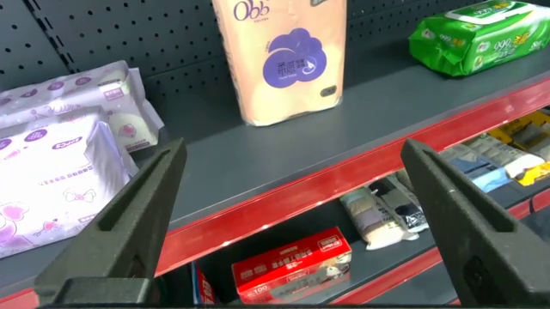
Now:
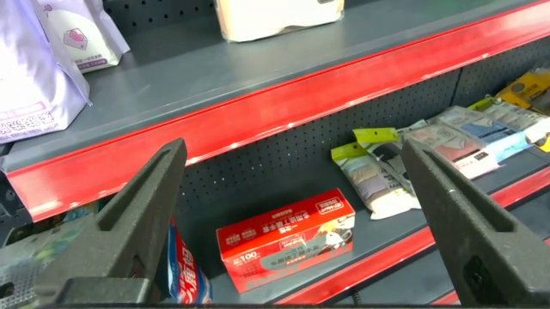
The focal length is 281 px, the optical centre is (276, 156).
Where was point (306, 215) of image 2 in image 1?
[309, 252]
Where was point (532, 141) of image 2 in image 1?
[511, 176]
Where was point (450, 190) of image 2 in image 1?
on the gripper
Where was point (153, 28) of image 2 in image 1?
[179, 96]
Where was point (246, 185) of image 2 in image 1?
hidden
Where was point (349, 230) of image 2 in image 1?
[346, 264]
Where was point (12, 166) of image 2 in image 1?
hidden
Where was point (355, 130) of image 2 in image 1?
hidden
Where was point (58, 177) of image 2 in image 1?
hidden
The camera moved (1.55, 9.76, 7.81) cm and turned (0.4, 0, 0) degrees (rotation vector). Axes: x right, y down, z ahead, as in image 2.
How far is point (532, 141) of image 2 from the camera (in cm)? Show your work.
Match in image 1: (511, 176)
Lens distortion: small
Corrected for the turn = (511, 176) rotated by (-0.4, 0, 0) degrees = (511, 178)
Disparity in y = 178 − 141 = 37 px
Pixels from centre = 178 − 156 = 22 px
Depth = (focal length × move down − pixels from centre × move ahead) / disparity = (281 × 9.76 − 22 × 7.81) / 37 = (2742.56 − 171.82) / 37 = 2570.74 / 37 = 69.5 cm
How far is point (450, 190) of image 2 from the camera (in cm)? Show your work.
Match in image 1: it moves with the camera, so can't triangulate
Depth ≈ 9.3 cm
